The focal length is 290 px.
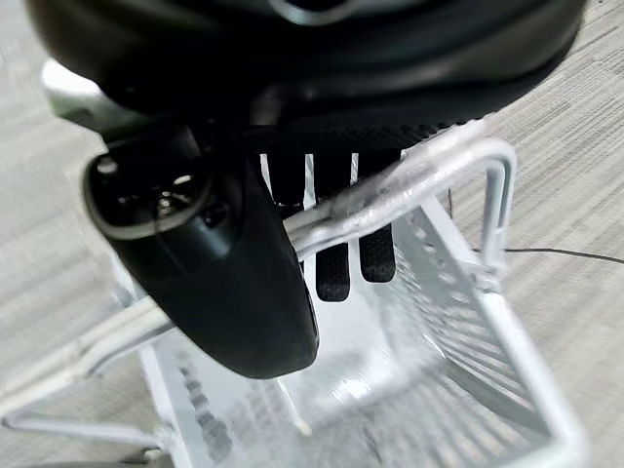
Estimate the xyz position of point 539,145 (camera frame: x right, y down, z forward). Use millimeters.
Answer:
(601, -257, 777)

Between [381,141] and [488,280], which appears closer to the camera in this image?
[381,141]

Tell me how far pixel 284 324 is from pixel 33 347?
807 millimetres

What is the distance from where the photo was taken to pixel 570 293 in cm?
65.5

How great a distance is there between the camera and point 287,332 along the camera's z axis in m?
0.085

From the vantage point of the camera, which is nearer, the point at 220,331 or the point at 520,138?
the point at 220,331

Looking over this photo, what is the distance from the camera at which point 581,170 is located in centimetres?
75.4

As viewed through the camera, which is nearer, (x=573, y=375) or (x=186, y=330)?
(x=186, y=330)

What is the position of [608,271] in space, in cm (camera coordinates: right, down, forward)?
(68.9, 6.6, 67.7)

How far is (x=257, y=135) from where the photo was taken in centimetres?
6.3

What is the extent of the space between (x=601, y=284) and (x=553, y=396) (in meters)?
0.664

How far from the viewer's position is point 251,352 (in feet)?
0.273

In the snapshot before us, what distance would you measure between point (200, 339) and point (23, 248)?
0.893m

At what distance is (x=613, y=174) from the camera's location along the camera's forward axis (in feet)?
2.466

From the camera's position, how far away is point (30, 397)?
0.448 ft

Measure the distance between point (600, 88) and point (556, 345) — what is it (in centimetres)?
77.5

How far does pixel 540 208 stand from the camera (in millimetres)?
718
